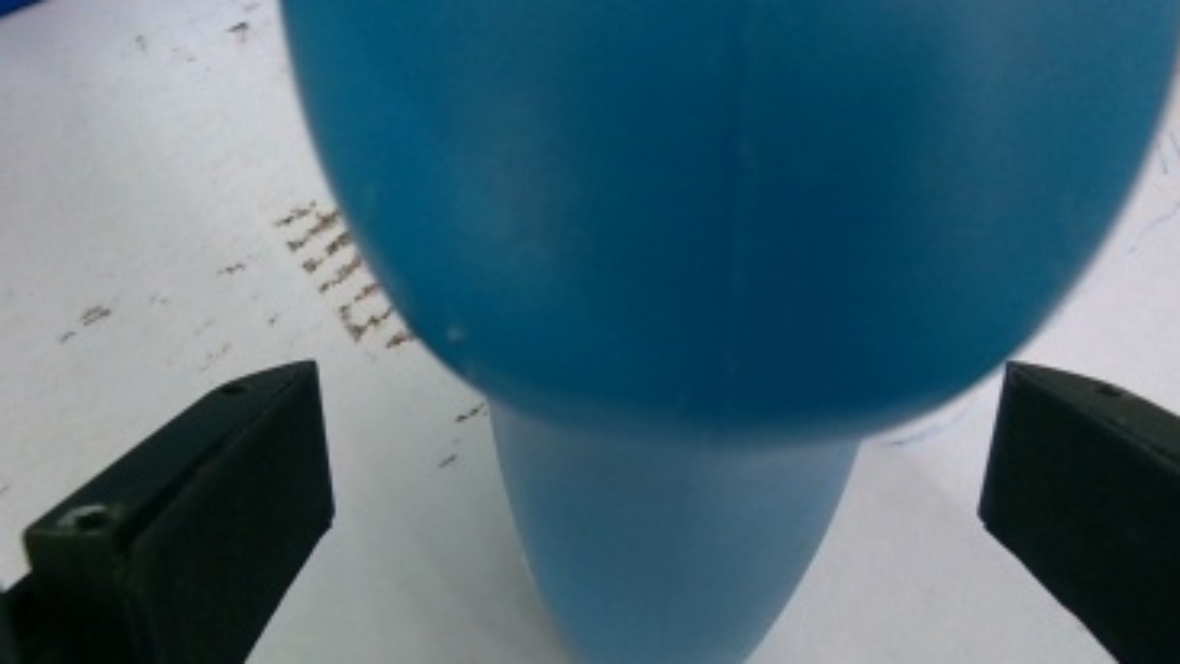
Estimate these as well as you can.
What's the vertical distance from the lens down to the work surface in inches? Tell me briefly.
The camera is at 6.8 inches.

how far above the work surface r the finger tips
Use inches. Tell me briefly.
I'd estimate 2.9 inches.

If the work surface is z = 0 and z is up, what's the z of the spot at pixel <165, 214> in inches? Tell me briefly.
It's 0.0 inches up.

